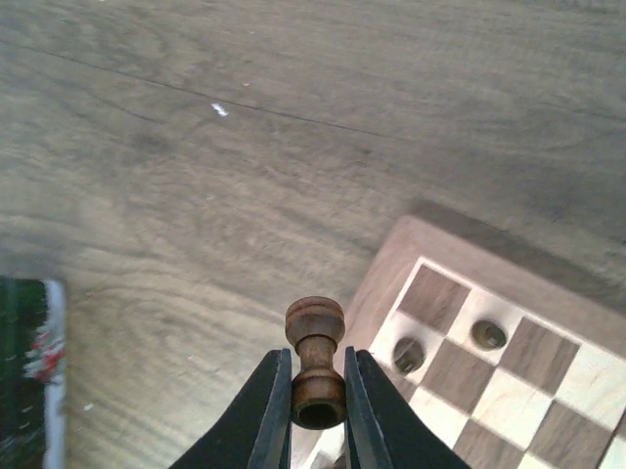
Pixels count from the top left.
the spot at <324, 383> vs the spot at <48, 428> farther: the spot at <48, 428>
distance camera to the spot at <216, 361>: 0.267 m
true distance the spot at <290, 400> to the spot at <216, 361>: 0.200 m
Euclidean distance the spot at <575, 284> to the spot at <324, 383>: 0.207 m
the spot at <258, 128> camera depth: 0.291 m
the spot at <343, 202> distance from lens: 0.265 m
